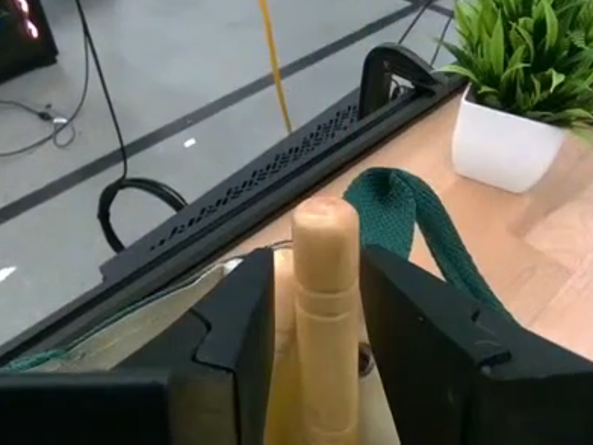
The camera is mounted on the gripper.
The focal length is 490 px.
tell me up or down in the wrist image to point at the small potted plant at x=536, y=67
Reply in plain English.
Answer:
For the fingers to point right at the small potted plant at x=536, y=67, the wrist-cam view says move up.
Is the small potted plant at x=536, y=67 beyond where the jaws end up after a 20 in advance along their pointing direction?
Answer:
no
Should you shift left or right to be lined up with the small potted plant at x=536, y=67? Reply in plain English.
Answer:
To grasp the small potted plant at x=536, y=67, the jaws have to slide right.
